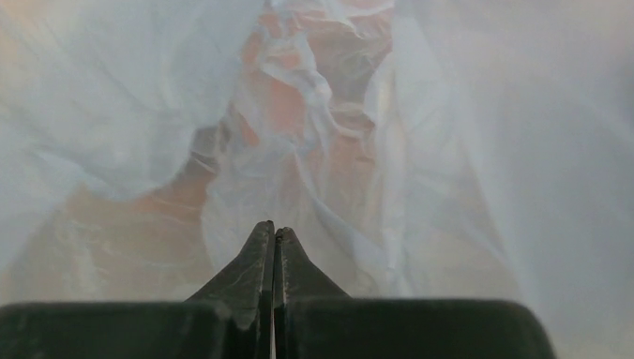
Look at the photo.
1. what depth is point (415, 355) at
3.2 cm.
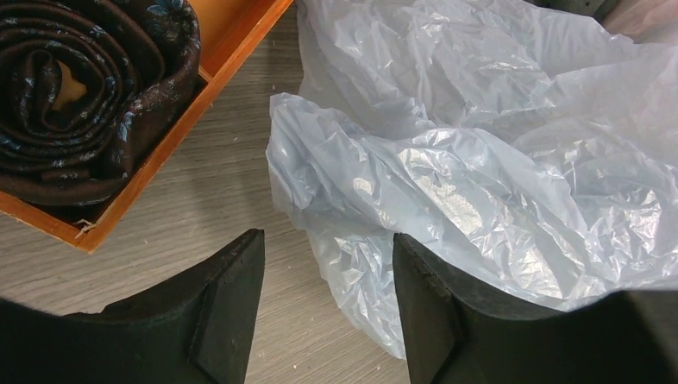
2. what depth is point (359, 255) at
18.7 cm.
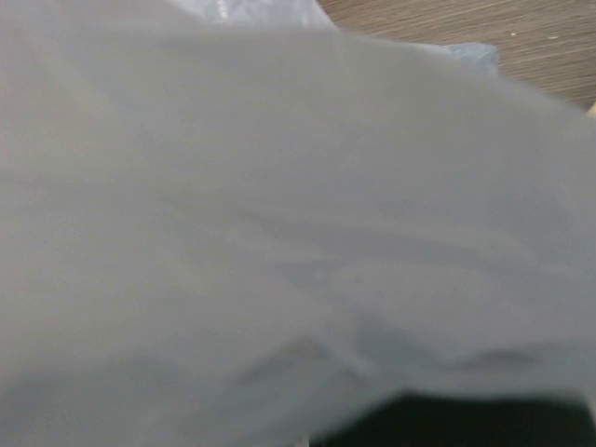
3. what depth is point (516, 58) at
23.4 cm.
